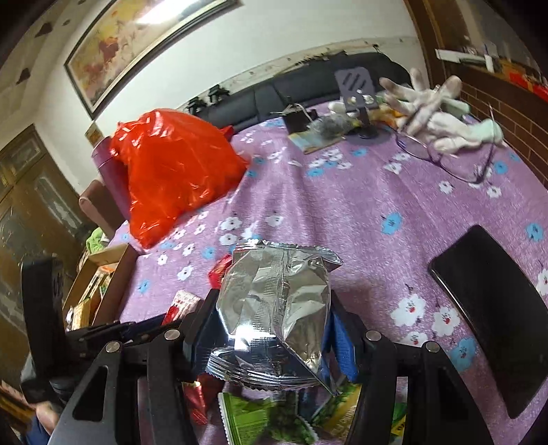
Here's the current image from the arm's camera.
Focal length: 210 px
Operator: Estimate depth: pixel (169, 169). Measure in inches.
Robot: 12.2 inches.
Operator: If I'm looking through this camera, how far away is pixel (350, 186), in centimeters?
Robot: 24.0 centimeters.
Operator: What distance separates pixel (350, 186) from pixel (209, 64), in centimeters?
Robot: 167.0 centimeters.
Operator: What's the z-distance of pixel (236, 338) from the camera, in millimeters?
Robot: 83 millimeters.
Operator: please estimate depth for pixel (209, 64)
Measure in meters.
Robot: 1.256 meters.
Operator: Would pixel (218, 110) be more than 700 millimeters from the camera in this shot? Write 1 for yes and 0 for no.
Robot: 1
